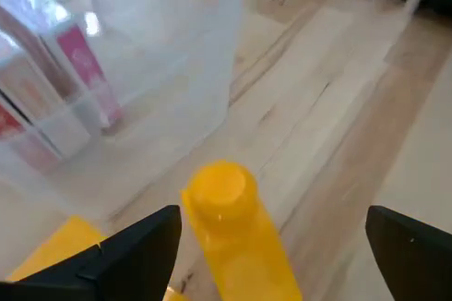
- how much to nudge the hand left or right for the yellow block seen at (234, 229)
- 1.6cm left.
